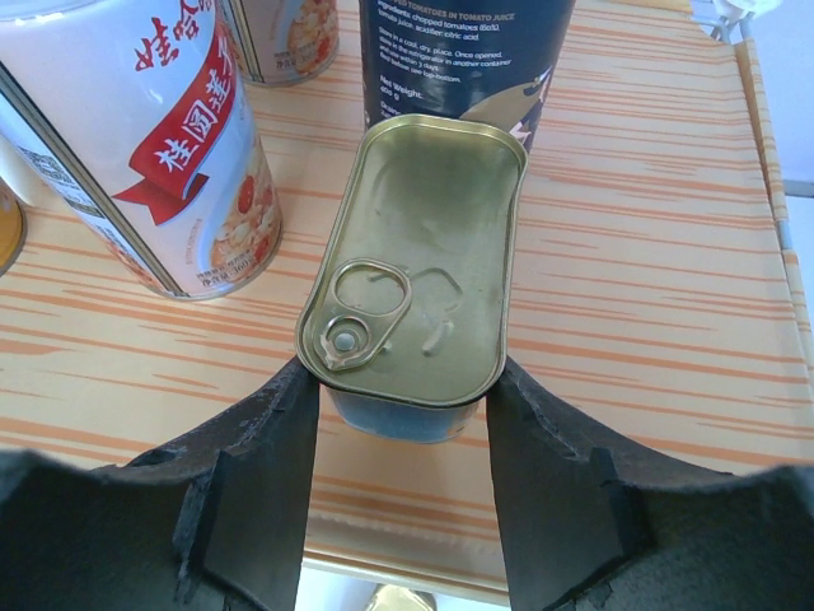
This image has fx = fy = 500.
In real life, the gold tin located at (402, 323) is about 10 centimeters long.
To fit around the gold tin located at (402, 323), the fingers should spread 5 centimeters.
